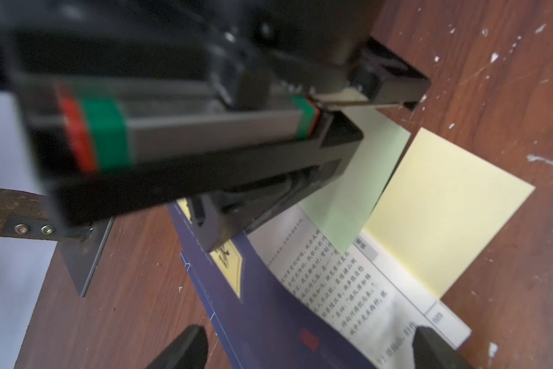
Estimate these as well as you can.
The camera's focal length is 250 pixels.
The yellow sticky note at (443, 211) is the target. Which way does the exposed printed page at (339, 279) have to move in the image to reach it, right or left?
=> right
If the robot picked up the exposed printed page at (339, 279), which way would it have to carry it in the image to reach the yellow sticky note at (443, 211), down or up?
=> up
